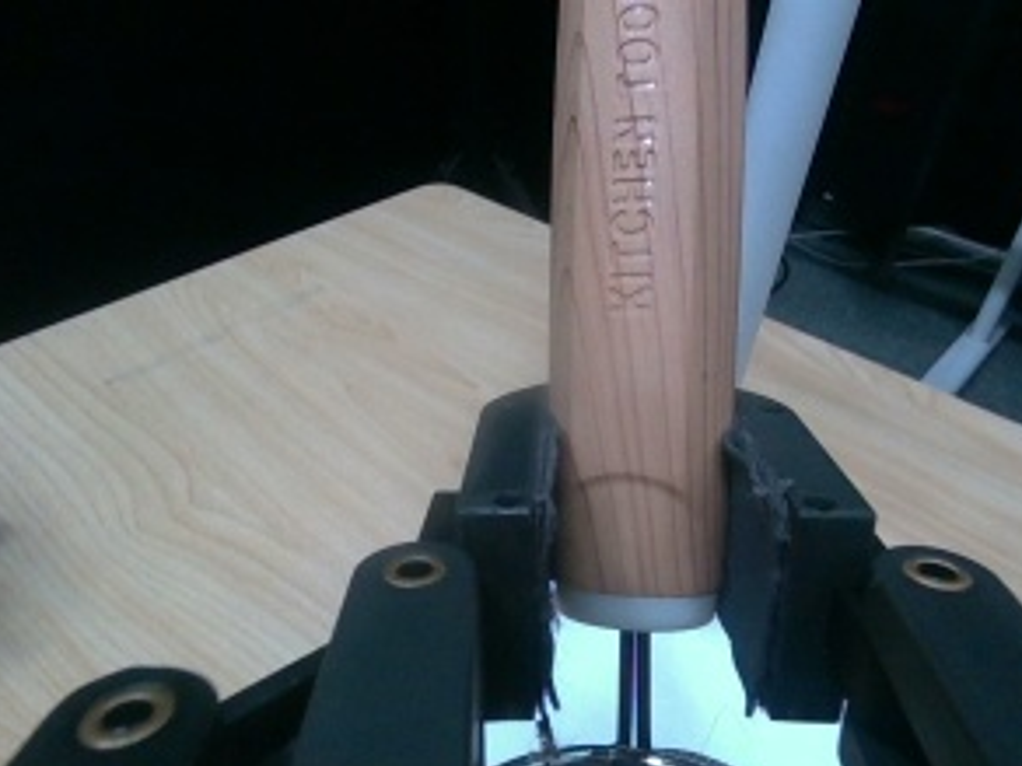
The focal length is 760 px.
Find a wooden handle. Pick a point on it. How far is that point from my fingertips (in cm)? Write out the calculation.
Where the fingertips would meet: at (615, 463), depth ≈ 11.2 cm
Wooden handle: at (652, 54), depth ≈ 8.5 cm
Forward = object depth - fingertip depth = 8.5 - 11.2 = -2.7 cm
Right of the fingertips ≈ 0.2 cm
Down from the fingertips ≈ -4.8 cm
Straight-line distance = sqrt(forward^2 + right^2 + down^2) = sqrt((-2.7)^2 + 0.2^2 + (-4.8)^2) = 5.5 cm
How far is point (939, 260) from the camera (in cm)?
178.7
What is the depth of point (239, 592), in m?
0.328
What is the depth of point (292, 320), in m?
0.492
